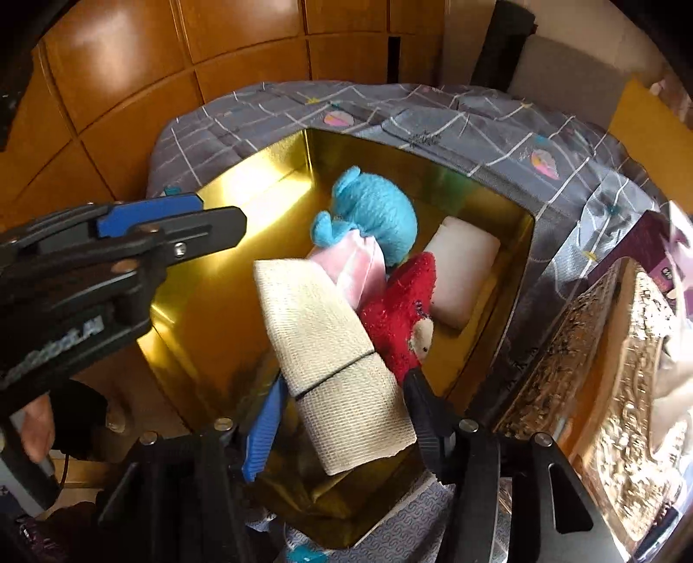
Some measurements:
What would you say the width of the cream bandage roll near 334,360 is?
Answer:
1.6 inches.
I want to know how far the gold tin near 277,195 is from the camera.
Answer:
11.0 inches.
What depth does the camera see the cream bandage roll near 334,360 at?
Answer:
4.4 inches.
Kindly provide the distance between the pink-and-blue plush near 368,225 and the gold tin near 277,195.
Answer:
6.1 inches.
